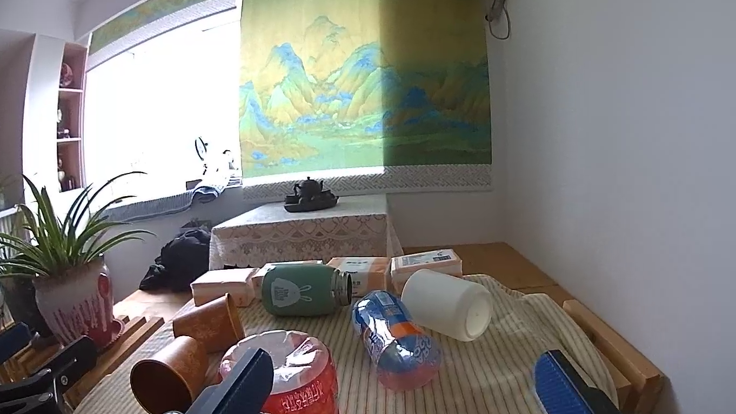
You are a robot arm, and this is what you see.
Moving straight at a fixed speed, which of the green flask at [301, 291] or the crumpled plastic bottle at [399, 342] would take the camera more seconds to touch?
A: the crumpled plastic bottle
B: the green flask
B: the green flask
For a person facing the camera, which one is on their left, the white cup at [447, 304] or the red snack canister at [296, 409]?
A: the red snack canister
B: the white cup
B: the white cup
From the viewpoint of someone standing in front of the camera but facing toward the lens, on which side, left or right, does the green flask at [301, 291] sit relative to the white cup at [447, 304]?
A: left
B: right
B: right
If a background remover erased everything farther away than the nearer of the crumpled plastic bottle at [399, 342] and the green flask at [301, 291], would the crumpled plastic bottle at [399, 342] be erased?
A: no
B: yes
A: no
